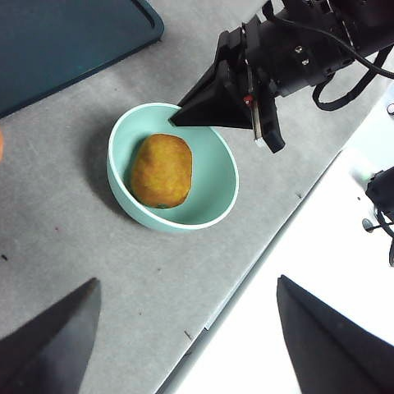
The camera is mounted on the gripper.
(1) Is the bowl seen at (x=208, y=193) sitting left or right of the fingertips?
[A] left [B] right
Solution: B
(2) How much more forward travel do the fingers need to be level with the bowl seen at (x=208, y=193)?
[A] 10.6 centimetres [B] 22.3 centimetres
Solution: B
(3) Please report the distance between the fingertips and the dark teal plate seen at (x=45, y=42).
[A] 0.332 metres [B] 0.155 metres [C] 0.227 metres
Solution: A
